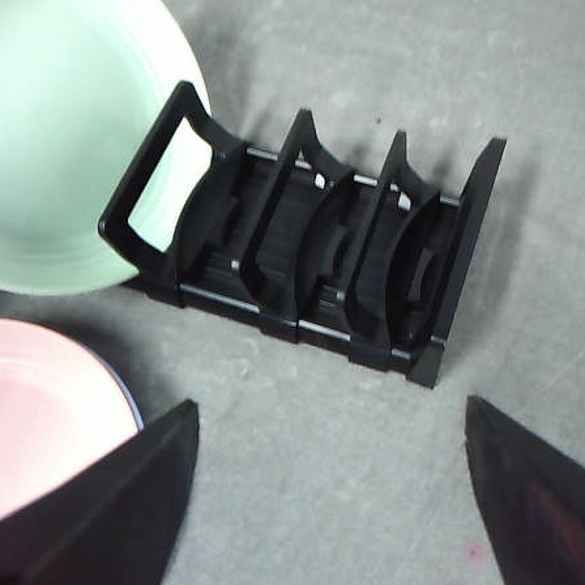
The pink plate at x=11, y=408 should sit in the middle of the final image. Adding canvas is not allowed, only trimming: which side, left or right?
Right
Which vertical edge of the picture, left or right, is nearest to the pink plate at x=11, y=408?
Left
